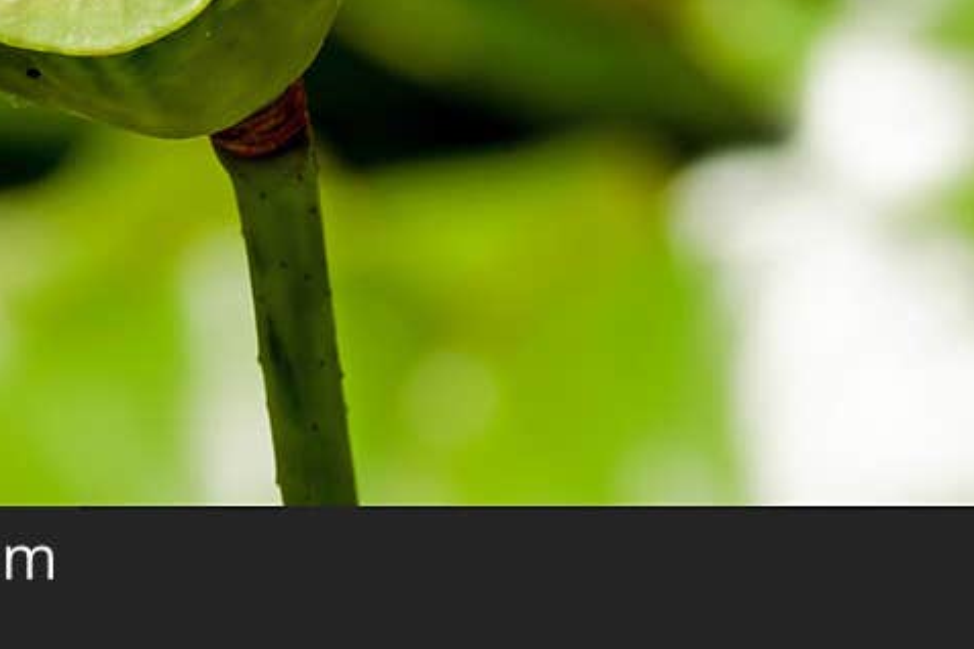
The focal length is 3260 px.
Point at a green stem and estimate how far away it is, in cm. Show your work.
Position in the image: (293, 298)
Endpoints: (264, 111), (321, 503)
Apparent size = √((321 − 264)² + (503 − 111)²) = 396 px
Actual size ≈ 5.6 cm
Depth = focal length × actual size / apparent size = 3260 × 5.6 / 396 = 46.1 cm
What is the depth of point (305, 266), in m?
0.458
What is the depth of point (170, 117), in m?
0.431
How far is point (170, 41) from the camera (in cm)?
42.2
